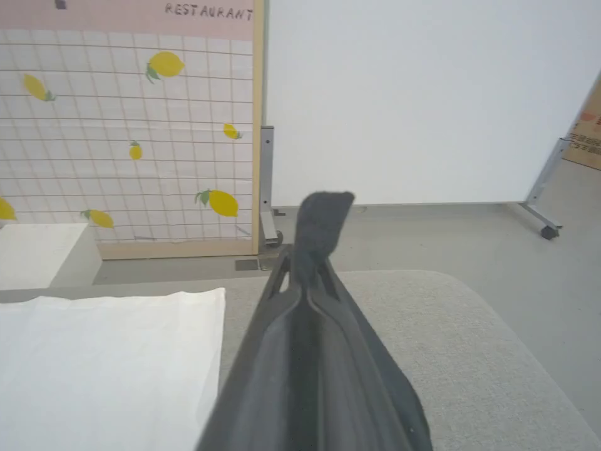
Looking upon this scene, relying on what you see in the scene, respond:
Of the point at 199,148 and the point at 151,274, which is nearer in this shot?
the point at 199,148

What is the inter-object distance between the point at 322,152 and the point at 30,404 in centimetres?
92.0

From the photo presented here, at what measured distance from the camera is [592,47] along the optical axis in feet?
3.15

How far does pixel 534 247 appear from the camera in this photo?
117.5 cm

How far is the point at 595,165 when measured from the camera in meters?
1.83

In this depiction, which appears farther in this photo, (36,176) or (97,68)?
(36,176)

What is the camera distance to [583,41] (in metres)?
0.94

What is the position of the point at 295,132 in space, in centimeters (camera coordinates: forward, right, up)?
(97.2, -1.4, 29.0)

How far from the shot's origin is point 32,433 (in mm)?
250

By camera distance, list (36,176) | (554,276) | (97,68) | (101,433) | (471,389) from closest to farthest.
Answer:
(101,433)
(471,389)
(97,68)
(36,176)
(554,276)

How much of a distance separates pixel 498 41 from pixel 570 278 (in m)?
0.81

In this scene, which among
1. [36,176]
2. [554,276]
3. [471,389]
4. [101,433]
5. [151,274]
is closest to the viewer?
[101,433]

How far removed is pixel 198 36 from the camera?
63.7cm

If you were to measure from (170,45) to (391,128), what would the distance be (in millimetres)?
688

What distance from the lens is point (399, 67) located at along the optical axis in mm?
908

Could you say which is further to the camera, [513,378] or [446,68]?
[446,68]

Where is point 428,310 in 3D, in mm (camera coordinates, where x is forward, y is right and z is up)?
(429, 176, -117)

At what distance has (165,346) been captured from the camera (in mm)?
335

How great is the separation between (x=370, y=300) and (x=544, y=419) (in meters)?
0.22

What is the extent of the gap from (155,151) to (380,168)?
729 millimetres

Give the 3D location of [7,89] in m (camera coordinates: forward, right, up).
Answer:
(0.625, -0.632, 0.293)

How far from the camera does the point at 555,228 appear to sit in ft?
3.88

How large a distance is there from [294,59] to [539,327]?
40.09 inches
